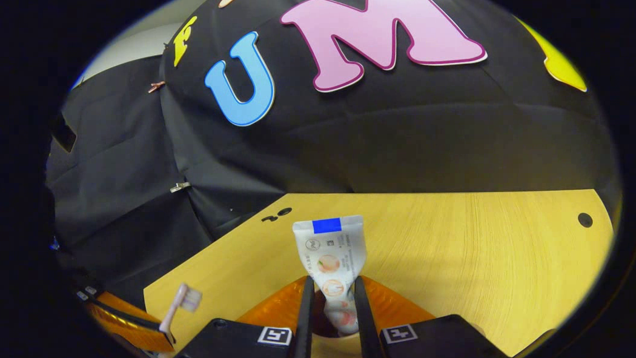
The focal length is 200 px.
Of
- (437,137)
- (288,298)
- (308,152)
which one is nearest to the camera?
(288,298)

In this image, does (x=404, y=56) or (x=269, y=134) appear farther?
(x=269, y=134)

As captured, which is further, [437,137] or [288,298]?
[437,137]

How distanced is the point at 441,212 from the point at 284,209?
0.51 m

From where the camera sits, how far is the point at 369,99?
37.1 centimetres

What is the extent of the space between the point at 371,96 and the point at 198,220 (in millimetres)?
1113

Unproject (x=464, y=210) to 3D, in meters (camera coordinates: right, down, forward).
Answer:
(0.299, 0.068, 0.311)

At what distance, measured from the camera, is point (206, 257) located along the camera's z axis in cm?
52.2

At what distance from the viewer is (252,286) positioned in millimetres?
316

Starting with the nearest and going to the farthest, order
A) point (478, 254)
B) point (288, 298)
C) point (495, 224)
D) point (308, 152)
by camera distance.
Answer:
point (288, 298)
point (478, 254)
point (495, 224)
point (308, 152)

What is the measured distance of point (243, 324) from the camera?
0.194 ft

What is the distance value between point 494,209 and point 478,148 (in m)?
0.15

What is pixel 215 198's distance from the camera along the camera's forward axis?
924mm

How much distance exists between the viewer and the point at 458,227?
27.5cm

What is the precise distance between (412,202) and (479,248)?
229 millimetres

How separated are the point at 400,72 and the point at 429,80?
0.06m

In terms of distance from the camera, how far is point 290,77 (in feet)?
1.41

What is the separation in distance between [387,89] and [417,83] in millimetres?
64

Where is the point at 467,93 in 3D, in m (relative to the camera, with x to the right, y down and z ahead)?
(0.270, -0.189, 0.246)

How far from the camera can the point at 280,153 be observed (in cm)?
63.2

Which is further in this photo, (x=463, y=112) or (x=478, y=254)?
(x=463, y=112)

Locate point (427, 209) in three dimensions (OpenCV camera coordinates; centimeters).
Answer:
(24.0, 7.4, 37.4)

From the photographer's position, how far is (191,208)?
0.95 metres
